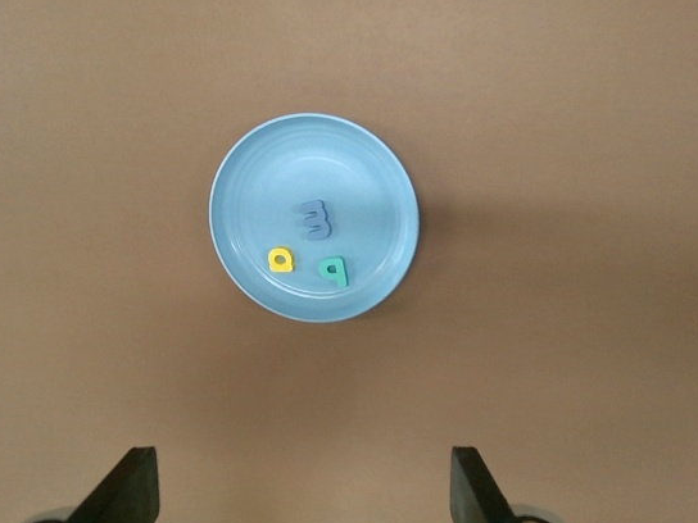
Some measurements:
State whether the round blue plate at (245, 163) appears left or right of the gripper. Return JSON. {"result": "left"}
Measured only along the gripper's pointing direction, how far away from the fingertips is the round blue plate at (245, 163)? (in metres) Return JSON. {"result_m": 0.313}
